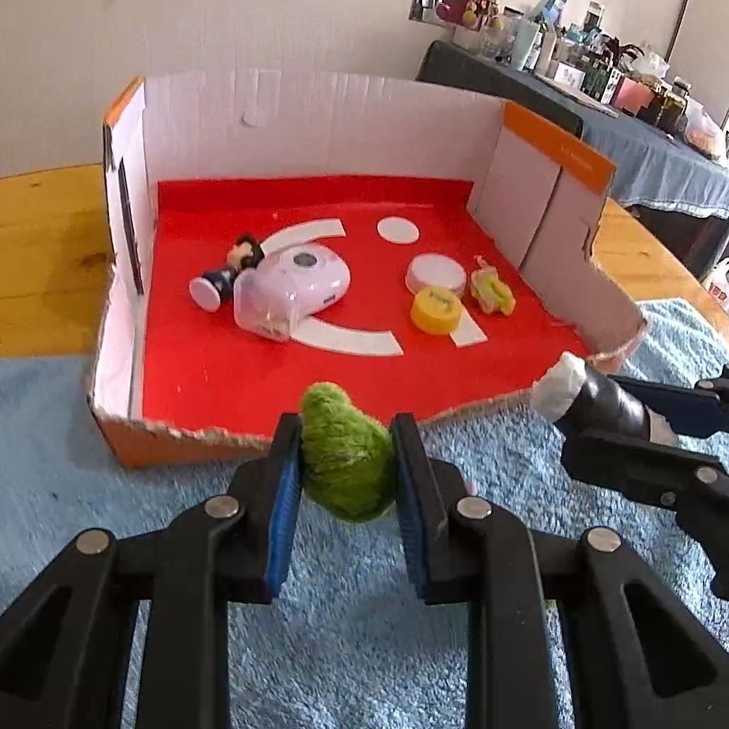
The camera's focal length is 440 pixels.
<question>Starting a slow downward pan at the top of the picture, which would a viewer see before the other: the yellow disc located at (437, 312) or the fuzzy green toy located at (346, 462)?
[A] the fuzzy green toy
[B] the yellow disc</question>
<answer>B</answer>
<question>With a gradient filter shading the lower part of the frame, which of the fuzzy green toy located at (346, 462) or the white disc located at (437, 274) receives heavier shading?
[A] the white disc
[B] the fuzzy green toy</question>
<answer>B</answer>
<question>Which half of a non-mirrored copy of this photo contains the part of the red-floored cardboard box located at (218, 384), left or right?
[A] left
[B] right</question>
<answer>A</answer>
